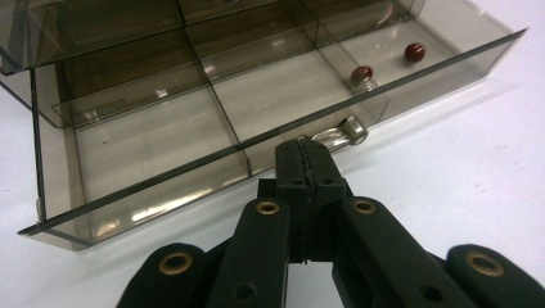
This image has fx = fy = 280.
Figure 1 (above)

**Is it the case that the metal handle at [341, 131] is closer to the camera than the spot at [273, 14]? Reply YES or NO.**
YES

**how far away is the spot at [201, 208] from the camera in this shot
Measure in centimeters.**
Approximately 12.7 centimeters.

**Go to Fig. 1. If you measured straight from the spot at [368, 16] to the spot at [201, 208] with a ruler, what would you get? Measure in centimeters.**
Approximately 15.4 centimeters.

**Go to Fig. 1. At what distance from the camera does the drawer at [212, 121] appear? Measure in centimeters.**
15.0 centimeters.

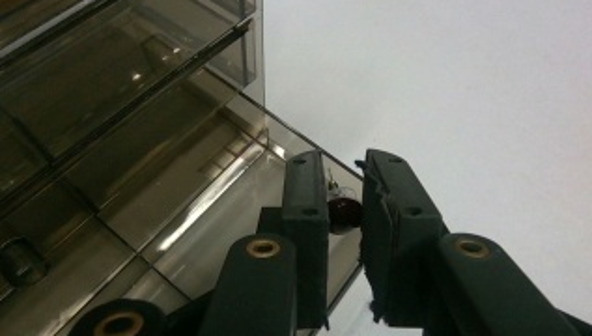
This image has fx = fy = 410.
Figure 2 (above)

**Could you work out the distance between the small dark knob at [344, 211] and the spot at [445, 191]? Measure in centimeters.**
I get 11.2 centimeters.

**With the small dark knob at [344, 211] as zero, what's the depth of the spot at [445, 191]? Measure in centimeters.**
Estimated 9.5 centimeters.

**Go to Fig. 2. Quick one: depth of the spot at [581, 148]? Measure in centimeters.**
It's 20.8 centimeters away.

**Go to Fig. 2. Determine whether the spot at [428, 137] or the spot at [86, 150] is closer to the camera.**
Pretty sure it's the spot at [86, 150].

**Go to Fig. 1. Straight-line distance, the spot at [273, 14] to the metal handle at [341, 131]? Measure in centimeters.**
11.1 centimeters

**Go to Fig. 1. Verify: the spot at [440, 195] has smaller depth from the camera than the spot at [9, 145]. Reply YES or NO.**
YES

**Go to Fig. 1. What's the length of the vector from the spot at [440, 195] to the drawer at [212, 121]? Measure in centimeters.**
Estimated: 11.7 centimeters.

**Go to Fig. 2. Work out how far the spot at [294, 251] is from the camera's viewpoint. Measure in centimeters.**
7.2 centimeters from the camera.

